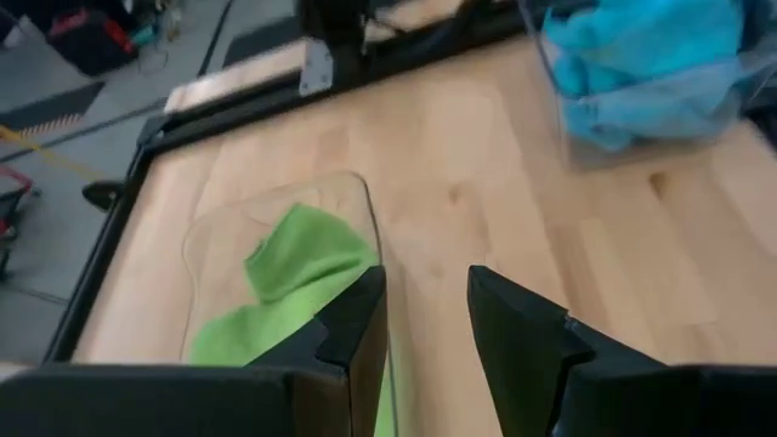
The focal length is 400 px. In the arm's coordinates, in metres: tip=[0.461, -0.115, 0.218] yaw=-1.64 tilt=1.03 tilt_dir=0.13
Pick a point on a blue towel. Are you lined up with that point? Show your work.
Blue towel: pixel (633, 41)
Where the gripper would land if lowered vertically: (503, 430)
Offset right in the picture ≈ 0.146 m
Offset up in the picture ≈ 0.236 m
Picture right, in the arm's axes = (cos(yaw), sin(yaw)) = (cos(-1.64), sin(-1.64)) = (-0.069, -0.998)
Picture up, in the arm's axes = (-sin(yaw), cos(yaw)) = (0.998, -0.069)
Move = offset right * picture right + offset up * picture up = 0.146 * (-0.069, -0.998) + 0.236 * (0.998, -0.069) = (0.225, -0.162) m
Goal = tip + move = (0.461, -0.115) + (0.225, -0.162) = (0.686, -0.277) m
Distance to move = sqrt(0.225^2 + (-0.162)^2) = 0.277 m
Lined up (within 0.02 m)? 0.277 >= 0.02, so no
